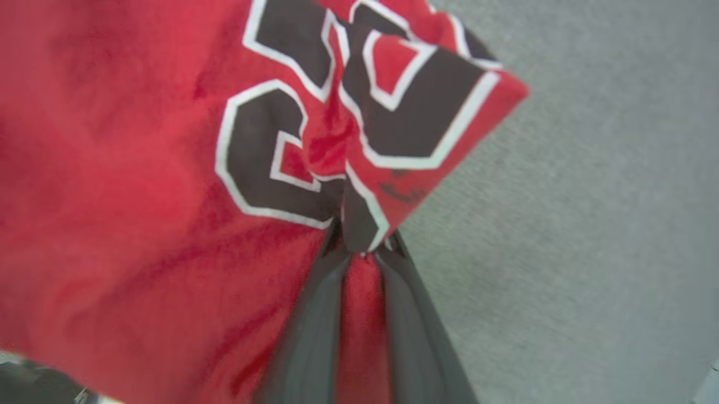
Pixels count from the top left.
the surface at (588, 226) camera range:
14.6 cm
3D distance between the surface at (523, 298) and the surface at (588, 131):
9.3 cm
camera range to the surface at (556, 324):
15.4 cm
the surface at (523, 298) range from camera:
14.5 cm
